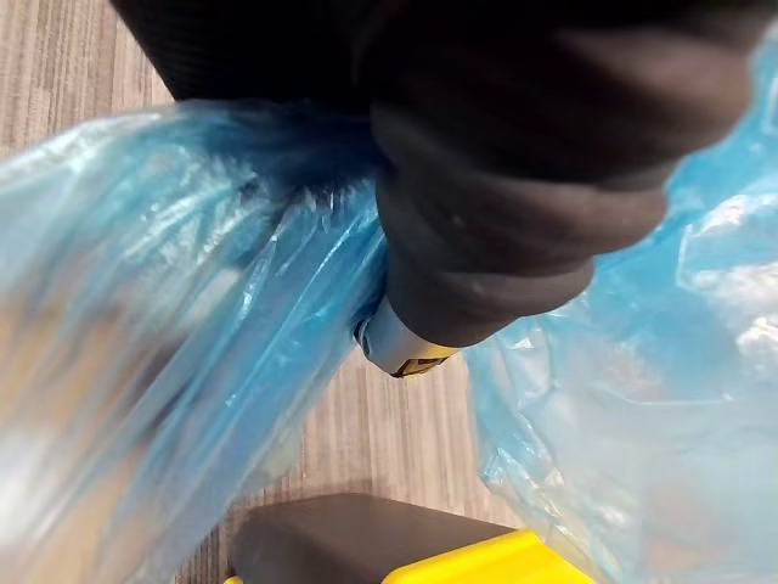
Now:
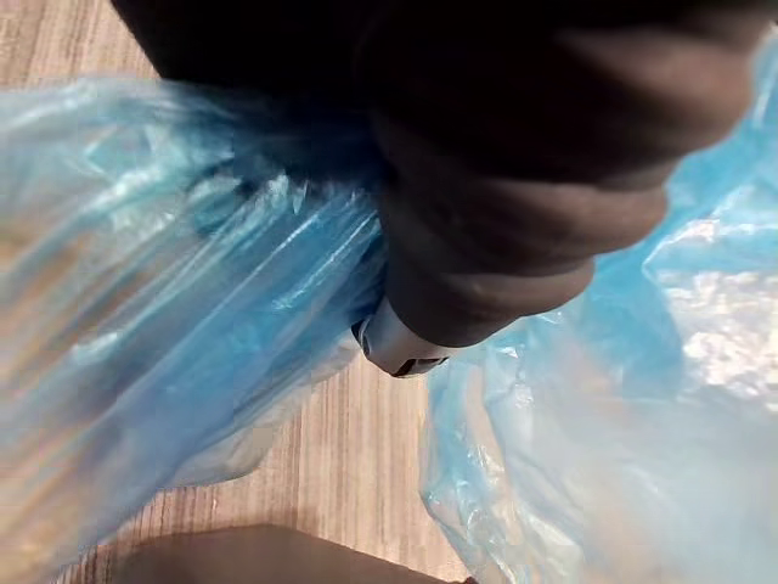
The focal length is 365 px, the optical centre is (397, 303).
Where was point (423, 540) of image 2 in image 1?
[486, 505]
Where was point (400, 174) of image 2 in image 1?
on the gripper
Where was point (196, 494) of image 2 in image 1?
[289, 468]
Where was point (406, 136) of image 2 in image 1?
on the gripper
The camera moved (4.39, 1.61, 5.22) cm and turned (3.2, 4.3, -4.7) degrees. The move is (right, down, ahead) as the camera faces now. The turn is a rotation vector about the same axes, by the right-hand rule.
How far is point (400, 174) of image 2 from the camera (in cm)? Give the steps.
Same point in image 1: it moves with the camera, so can't triangulate
Estimated depth ≈ 8.2 cm
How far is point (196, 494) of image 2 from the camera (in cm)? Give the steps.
Same point in image 1: (289, 468)
Lens distortion: small
Corrected for the turn = (289, 468) rotated by (-3.2, -4.3, 4.7) degrees = (240, 487)
Shift in x = 240 − 196 = 44 px
Pixels from centre = 240 − 397 = -157 px
Depth = (focal length × move right − pixels from centre × move ahead) / shift = (365 × 4.39 − (-157) × 5.22) / 44 = (1602.35 − (-819.54)) / 44 = 2421.89 / 44 = 55.0 cm
